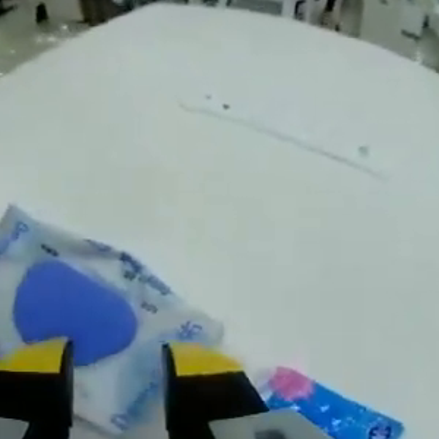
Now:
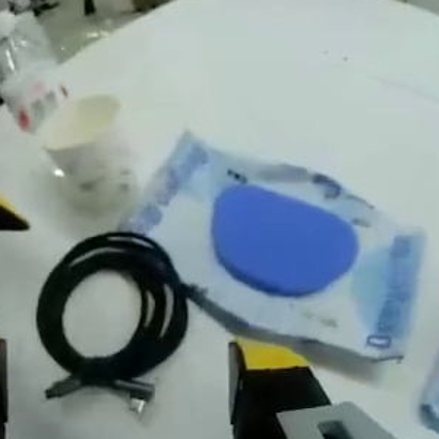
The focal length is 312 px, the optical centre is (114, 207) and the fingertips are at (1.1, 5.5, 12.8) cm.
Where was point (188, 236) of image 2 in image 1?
out of view
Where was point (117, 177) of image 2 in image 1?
out of view
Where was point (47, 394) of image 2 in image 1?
out of view
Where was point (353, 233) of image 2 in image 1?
[134, 317]
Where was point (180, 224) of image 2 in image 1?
out of view
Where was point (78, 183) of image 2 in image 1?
out of view
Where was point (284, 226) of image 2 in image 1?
[72, 303]
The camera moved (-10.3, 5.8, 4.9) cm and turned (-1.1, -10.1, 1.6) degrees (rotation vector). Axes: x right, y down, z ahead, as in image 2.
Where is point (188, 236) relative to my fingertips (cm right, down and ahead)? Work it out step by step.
Match in image 1: out of view, so can't triangulate
Estimated depth ≈ 21.3 cm
Right of the camera = (x - centre x) * depth / focal length = (188 - 114) * 21.3 / 312 = 5.1 cm
Down from the camera = (y - centre y) * depth / focal length = (236 - 207) * 21.3 / 312 = 2.0 cm
Offset = (right, down, depth) - fingertips = (5.1, 2.0, 21.3) - (1.1, 5.5, 12.8) = (4.0, -3.5, 8.5) cm
Would the fingertips close on that exact spot? no
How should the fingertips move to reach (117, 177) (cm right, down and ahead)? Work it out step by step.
Match in image 1: out of view, so can't triangulate
Estimated depth ≈ 24.2 cm
Right of the camera = (x - centre x) * depth / focal length = (117 - 114) * 24.2 / 312 = 0.2 cm
Down from the camera = (y - centre y) * depth / focal length = (177 - 207) * 24.2 / 312 = -2.3 cm
Offset = (right, down, depth) - fingertips = (0.2, -2.3, 24.2) - (1.1, 5.5, 12.8) = (-0.9, -7.8, 11.4) cm
Would the fingertips close on that exact spot? no
